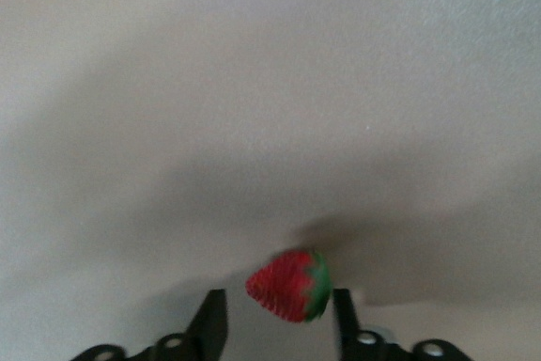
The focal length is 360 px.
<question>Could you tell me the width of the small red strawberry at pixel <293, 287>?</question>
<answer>31 mm</answer>
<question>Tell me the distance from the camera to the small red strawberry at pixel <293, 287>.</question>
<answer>147 mm</answer>
